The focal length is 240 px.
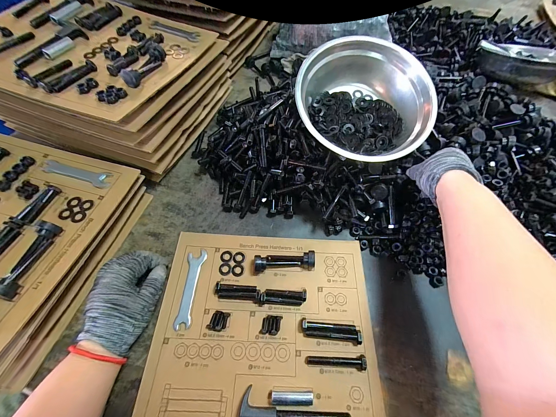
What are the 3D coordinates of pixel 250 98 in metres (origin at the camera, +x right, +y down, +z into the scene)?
(-0.067, -0.268, 0.577)

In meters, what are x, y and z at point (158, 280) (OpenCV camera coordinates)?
(-0.166, 0.099, 0.329)

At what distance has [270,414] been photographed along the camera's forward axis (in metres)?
0.278

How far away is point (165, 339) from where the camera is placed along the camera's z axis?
0.320 metres

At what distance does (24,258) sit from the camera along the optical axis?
0.296 m

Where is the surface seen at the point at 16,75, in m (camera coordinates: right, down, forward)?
(-0.410, -0.208, 0.373)

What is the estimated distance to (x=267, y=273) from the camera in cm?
37.3

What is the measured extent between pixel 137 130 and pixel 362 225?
393mm

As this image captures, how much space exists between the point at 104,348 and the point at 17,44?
53.6 centimetres

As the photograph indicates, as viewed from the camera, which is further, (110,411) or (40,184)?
(40,184)

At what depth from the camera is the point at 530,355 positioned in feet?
0.587

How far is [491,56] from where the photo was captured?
62.4cm

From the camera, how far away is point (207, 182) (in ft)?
1.517

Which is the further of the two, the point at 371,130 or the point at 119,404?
the point at 371,130

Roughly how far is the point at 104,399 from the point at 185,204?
0.281 meters

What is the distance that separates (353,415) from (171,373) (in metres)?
0.231

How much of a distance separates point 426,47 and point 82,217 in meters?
0.969

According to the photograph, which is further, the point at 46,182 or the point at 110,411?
the point at 46,182

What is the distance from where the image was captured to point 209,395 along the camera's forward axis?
294 mm

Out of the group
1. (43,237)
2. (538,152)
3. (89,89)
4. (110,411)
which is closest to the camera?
(110,411)

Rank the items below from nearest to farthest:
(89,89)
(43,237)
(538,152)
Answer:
(43,237) → (89,89) → (538,152)

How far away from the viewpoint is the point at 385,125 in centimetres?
40.1

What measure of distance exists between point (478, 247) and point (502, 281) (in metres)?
0.037
